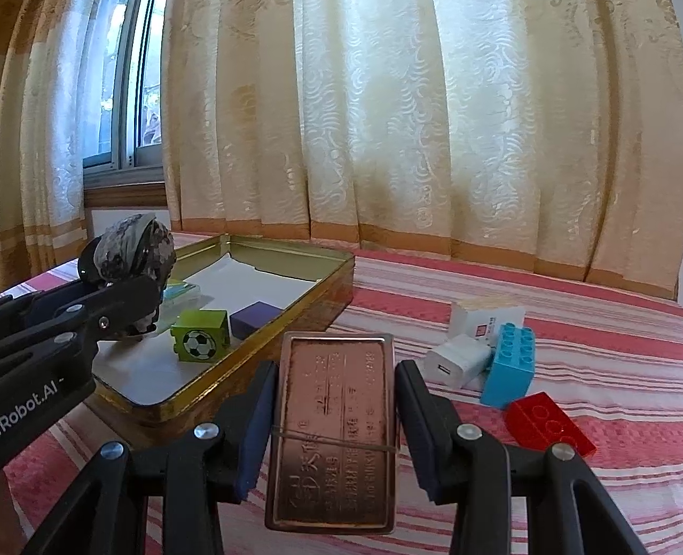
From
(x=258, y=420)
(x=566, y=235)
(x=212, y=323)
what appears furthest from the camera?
(x=566, y=235)

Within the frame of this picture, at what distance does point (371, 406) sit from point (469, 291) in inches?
13.76

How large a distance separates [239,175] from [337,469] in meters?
0.578

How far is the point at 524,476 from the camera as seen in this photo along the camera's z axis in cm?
6.1

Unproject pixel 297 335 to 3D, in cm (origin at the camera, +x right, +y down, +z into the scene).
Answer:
(-1.7, 2.2, 12.1)

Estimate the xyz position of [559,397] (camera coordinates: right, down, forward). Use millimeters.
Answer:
(176, 95, 209)

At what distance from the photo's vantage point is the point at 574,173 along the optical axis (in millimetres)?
415

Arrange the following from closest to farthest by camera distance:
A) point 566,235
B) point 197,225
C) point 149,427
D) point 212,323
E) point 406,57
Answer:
point 149,427
point 212,323
point 406,57
point 566,235
point 197,225

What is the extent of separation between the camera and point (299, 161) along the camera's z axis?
538 millimetres

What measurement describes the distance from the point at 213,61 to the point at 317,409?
24.88 inches

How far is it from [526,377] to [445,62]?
46.7 centimetres

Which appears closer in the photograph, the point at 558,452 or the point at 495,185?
the point at 558,452

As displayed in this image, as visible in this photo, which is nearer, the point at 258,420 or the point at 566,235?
the point at 258,420

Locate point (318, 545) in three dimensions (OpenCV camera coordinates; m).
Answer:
(-0.010, 0.123, 0.114)

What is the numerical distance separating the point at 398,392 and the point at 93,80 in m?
1.156

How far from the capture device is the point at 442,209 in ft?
1.646

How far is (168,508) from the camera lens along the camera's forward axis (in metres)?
0.046

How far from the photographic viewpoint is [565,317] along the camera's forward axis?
343 millimetres

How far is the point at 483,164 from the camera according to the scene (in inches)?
18.18

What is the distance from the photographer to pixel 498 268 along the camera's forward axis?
1.660ft

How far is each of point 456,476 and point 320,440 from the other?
4.6cm

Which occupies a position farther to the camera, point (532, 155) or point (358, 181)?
point (358, 181)

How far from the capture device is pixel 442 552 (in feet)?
0.354
